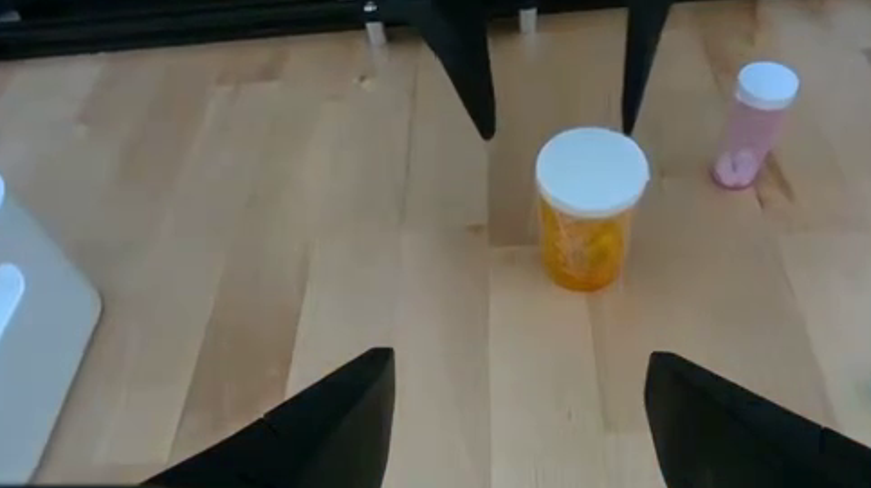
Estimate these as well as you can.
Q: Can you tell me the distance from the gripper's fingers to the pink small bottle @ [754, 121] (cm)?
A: Approximately 22.4cm
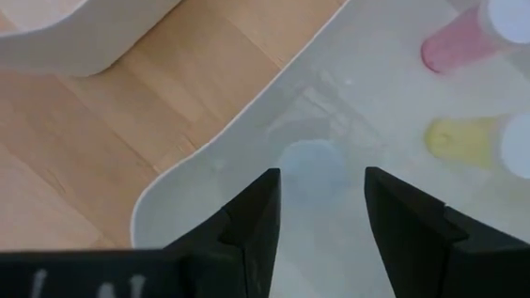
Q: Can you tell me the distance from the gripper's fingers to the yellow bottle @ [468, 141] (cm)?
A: Approximately 7.5cm
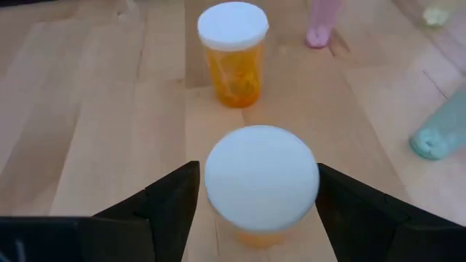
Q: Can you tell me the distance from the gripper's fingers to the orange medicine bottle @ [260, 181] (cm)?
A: Approximately 2.1cm
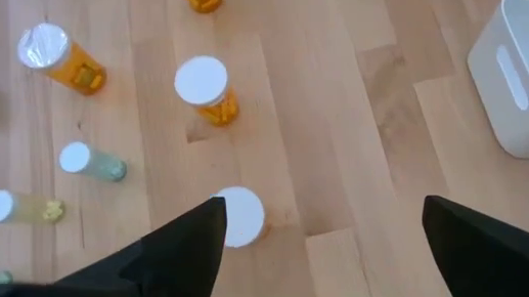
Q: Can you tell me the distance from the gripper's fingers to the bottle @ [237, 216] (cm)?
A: Approximately 15.1cm
